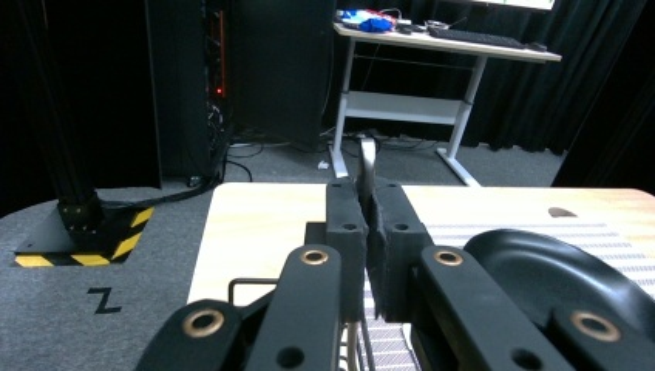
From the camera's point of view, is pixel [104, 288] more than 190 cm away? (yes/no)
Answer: No.
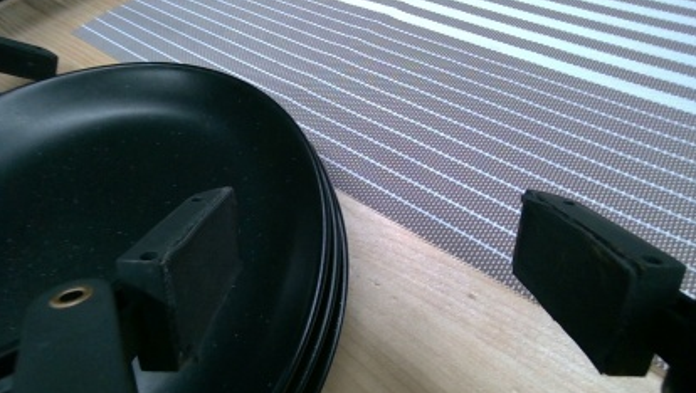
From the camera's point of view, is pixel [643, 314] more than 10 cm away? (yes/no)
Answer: No.
